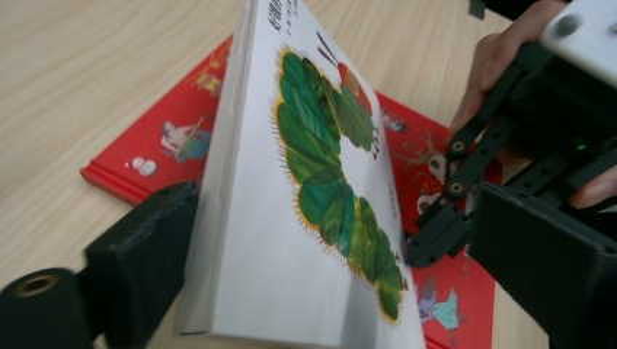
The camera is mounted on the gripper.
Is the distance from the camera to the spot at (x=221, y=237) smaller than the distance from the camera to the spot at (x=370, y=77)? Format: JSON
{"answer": true}
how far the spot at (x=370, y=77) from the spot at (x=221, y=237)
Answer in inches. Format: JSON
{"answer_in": 9.7}
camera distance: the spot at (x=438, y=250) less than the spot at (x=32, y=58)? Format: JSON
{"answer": true}
